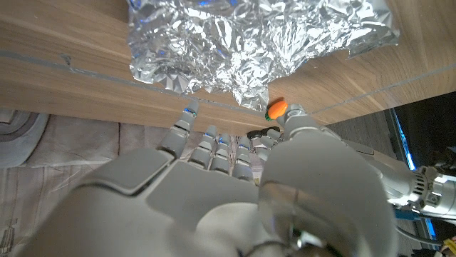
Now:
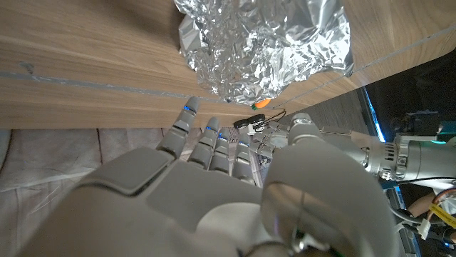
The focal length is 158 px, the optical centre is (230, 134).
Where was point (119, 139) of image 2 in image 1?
[137, 135]
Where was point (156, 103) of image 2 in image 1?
[172, 103]
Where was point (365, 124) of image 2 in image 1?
[393, 152]
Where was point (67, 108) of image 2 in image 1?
[95, 100]
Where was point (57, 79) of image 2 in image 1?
[89, 72]
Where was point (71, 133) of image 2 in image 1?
[96, 123]
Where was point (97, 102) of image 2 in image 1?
[120, 97]
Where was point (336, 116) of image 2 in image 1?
[360, 140]
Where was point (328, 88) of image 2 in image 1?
[349, 106]
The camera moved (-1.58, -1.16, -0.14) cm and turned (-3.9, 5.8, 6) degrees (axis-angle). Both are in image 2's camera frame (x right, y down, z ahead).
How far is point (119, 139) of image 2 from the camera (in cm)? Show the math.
Same point in image 1: (137, 135)
Lens distortion: small
With the camera's turn undone = (137, 135) rotated by (3.9, -5.8, -6) degrees = (114, 135)
Disparity in x = 114 - 119 = -5 px, too small to triangulate
Estimated depth: about 49.9 cm
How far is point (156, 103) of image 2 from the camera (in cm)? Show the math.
Same point in image 1: (172, 103)
Lens distortion: small
With the camera's turn undone = (172, 103) rotated by (3.9, -5.8, -6) degrees = (148, 98)
Disparity in x = 148 - 156 = -8 px, too small to triangulate
Estimated depth: about 38.7 cm
